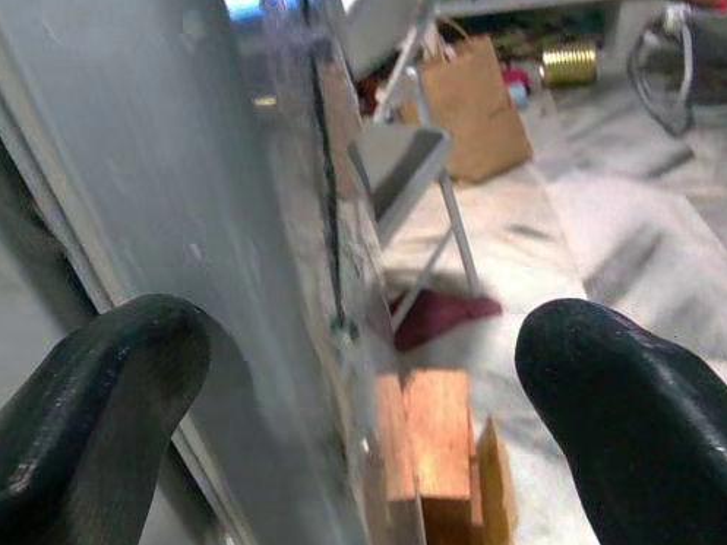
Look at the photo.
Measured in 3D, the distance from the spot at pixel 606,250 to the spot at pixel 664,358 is 48.9 in.
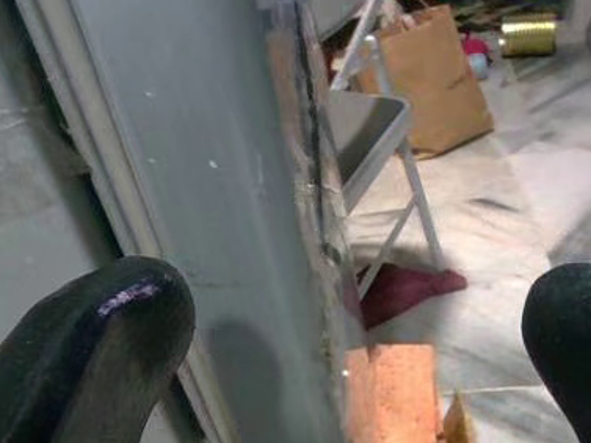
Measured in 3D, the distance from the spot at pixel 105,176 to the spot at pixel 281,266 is 1.7 in.
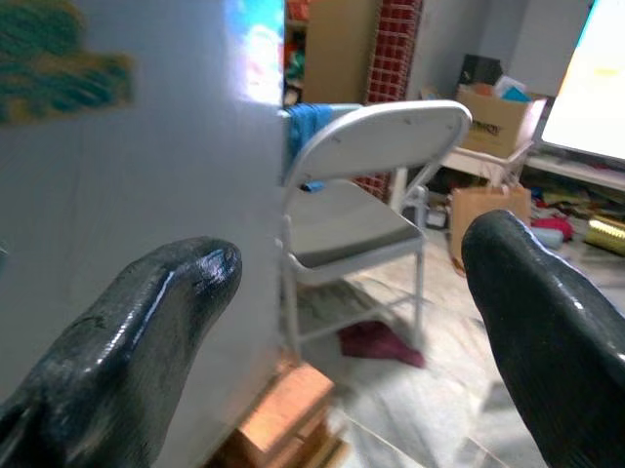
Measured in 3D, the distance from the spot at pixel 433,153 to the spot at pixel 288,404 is 24.4 in.
